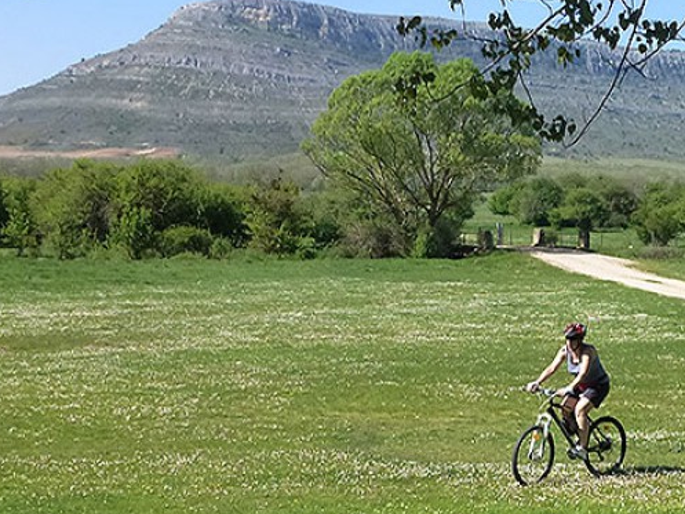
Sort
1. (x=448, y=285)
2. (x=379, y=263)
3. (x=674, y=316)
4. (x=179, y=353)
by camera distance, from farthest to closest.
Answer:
(x=379, y=263) > (x=448, y=285) > (x=674, y=316) > (x=179, y=353)

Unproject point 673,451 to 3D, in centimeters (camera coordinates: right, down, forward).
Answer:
(555, 326, 1724)

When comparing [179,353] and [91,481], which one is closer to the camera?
[91,481]

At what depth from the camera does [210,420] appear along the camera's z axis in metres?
20.8

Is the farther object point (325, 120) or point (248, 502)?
point (325, 120)

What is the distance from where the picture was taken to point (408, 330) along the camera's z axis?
37.7 m

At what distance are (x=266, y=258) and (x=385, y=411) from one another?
57088 mm

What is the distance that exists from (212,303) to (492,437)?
30.0 meters

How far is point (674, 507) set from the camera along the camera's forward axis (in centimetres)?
1220

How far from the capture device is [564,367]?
1210 inches

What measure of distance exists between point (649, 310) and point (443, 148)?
3574 cm

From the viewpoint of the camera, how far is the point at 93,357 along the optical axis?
30.6 meters

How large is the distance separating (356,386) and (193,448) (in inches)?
309

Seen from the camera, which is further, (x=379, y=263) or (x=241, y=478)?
(x=379, y=263)

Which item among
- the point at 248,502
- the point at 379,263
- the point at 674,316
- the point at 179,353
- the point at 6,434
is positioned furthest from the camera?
the point at 379,263

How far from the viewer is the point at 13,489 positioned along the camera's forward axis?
47.6 ft

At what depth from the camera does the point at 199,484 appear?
14.8m

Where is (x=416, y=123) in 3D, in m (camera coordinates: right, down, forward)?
(5.54, -9.95, 76.49)

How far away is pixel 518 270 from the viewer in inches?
2688

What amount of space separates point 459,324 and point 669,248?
144 ft

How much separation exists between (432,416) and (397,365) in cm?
722

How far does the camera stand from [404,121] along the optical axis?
253 feet

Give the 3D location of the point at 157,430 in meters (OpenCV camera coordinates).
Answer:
(-3.52, 3.31, 19.66)
